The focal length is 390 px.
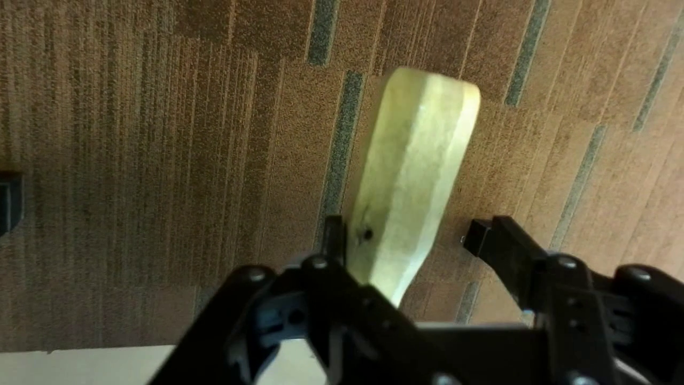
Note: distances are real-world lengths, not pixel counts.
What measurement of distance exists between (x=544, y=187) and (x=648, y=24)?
58.9 cm

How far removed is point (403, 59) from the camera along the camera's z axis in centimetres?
98.7

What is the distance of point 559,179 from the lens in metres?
1.375

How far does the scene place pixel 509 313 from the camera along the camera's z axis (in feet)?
5.025

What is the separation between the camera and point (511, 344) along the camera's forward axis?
0.297 feet

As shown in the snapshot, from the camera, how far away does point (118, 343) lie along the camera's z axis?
1.014m

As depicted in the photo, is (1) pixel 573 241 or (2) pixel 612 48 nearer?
(2) pixel 612 48

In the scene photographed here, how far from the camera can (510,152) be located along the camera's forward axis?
1.246m

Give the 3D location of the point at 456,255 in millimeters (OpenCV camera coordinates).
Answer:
(373, 209, 1321)

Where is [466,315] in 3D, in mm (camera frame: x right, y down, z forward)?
(444, 445, 1438)

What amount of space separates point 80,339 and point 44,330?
81 mm

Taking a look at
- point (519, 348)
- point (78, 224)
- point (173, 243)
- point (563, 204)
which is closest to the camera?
point (519, 348)

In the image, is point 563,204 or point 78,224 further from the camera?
point 563,204

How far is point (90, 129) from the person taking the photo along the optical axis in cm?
81.3

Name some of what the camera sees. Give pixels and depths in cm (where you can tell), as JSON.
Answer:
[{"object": "faceted tan wooden handle", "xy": [417, 176]}, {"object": "dark block", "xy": [9, 201], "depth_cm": 76.0}]

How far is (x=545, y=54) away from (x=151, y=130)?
3.563ft

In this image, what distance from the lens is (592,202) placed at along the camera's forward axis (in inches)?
58.20

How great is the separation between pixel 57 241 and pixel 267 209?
1.530ft
